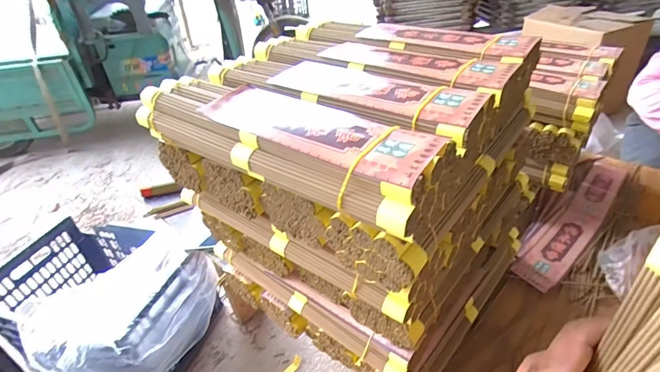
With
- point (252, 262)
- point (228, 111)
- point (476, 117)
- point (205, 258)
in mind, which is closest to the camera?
point (476, 117)

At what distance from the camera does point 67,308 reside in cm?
83.9

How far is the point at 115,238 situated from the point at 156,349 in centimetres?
45.0

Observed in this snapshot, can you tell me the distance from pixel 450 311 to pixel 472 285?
56 mm

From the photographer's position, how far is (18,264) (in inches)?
38.83

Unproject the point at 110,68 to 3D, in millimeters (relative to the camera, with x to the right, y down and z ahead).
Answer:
(-1118, -595, 1912)

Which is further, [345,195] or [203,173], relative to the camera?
[203,173]

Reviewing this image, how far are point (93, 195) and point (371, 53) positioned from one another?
160.0 cm

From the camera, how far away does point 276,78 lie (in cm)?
38.6

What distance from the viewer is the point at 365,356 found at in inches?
15.94

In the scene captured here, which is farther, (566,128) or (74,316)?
(74,316)

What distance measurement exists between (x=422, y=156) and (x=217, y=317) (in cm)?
99.3

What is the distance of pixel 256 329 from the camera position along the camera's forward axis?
1.044m

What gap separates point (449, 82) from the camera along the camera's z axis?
35.4cm

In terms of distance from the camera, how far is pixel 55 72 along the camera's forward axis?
173.1 cm

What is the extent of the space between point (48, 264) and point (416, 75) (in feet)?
3.733

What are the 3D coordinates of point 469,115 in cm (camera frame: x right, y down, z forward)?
(10.5, -5.3, 28.4)

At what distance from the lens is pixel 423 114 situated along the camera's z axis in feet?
0.981

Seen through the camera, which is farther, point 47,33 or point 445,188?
point 47,33

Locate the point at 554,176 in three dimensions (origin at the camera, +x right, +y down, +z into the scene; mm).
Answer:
(369, -16, 617)

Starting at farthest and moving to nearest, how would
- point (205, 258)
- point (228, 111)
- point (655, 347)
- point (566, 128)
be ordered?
point (205, 258), point (566, 128), point (228, 111), point (655, 347)

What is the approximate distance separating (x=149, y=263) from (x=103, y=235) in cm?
29.2

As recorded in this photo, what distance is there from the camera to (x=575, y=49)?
667 mm
